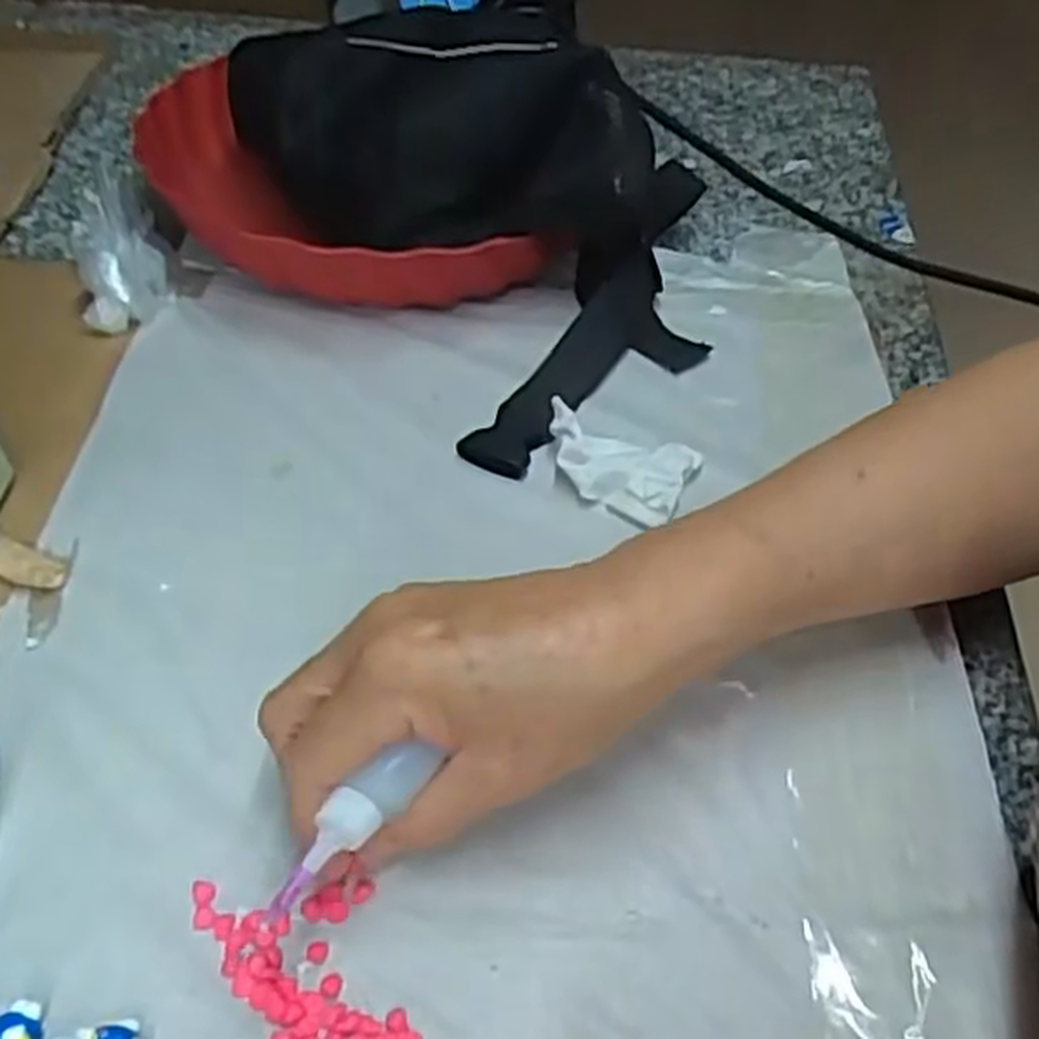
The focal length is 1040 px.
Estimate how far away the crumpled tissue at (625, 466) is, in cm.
43.7
